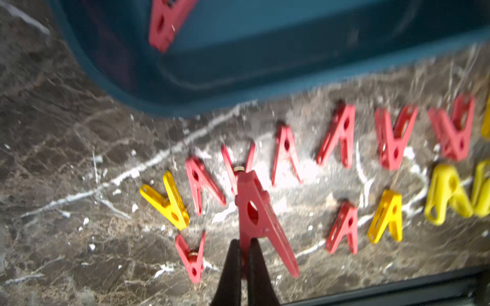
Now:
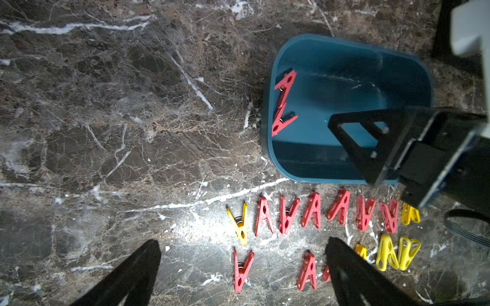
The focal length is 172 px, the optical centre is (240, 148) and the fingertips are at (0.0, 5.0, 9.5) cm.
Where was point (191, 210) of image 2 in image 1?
[98, 198]
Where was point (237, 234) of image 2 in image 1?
[167, 217]
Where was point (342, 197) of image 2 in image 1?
[338, 121]
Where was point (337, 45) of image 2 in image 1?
out of view
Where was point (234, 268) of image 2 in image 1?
[182, 257]
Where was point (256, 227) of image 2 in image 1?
[196, 201]
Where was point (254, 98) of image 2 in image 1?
out of view
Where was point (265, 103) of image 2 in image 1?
out of view
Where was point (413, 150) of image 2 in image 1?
out of view
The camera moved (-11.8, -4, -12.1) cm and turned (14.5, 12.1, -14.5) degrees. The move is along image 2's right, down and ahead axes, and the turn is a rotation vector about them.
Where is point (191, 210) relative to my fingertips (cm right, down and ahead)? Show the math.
Same point in image 1: (98, 198)
Lens distortion: small
Without the rotation = (98, 198) rotated by (-14.5, -12.1, 14.5) degrees = (-17, 211)
Parallax in x = -17 − 191 = -208 px
Pixels from centre = -17 − 240 = -257 px
Depth = (focal length × move right − pixels from centre × move ahead) ÷ parallax = (172 × (-11.8) − (-257) × (-12.1)) ÷ (-208) = (-2029.6 − 3109.7) ÷ (-208) = -5139.3 ÷ (-208) = 24.7 cm
Right of the camera ≈ -7.1 cm
Down from the camera ≈ 8.3 cm
From the fingertips = (right, down, depth) − fingertips = (-7.1, 8.3, 24.7) − (0.0, 5.0, 9.5) = (-7.1, 3.3, 15.2) cm
Between the fingers? no
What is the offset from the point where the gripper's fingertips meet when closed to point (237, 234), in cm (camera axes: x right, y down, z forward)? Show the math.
Same point in image 1: (167, 217)
Lens distortion: small
Without the rotation = (167, 217) rotated by (-14.5, -12.1, 14.5) degrees = (76, 256)
Parallax in x = 76 − 237 = -161 px
Pixels from centre = 76 − 240 = -164 px
Depth = (focal length × move right − pixels from centre × move ahead) ÷ parallax = (172 × (-11.8) − (-164) × (-12.1)) ÷ (-161) = (-2029.6 − 1984.4) ÷ (-161) = -4014 ÷ (-161) = 24.9 cm
Right of the camera ≈ -0.5 cm
Down from the camera ≈ 11.6 cm
From the fingertips = (right, down, depth) − fingertips = (-0.5, 11.6, 24.9) − (0.0, 5.0, 9.5) = (-0.5, 6.6, 15.4) cm
Between the fingers? no
